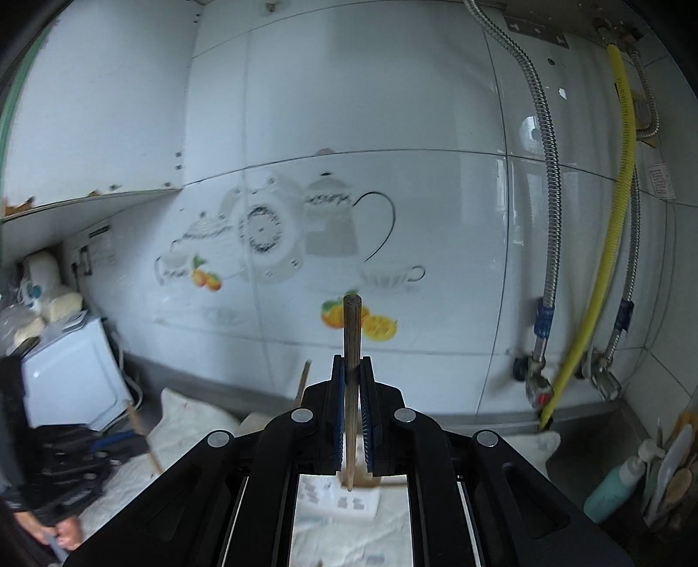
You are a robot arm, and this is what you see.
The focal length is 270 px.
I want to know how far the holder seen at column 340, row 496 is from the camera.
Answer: It's roughly 26.7 cm from the lens.
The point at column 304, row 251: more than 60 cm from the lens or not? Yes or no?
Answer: No.
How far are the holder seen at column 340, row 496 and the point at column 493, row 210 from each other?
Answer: Roughly 38.9 cm.
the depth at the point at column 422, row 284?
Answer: It's roughly 30.9 cm from the lens.
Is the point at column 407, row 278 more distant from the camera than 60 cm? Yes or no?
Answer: No.
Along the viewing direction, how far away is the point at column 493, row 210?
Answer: I'd say 26.1 cm.
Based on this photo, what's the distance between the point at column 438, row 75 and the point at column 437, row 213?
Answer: Roughly 17.6 cm in a straight line.
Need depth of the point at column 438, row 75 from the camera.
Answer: 22.1 cm or so.
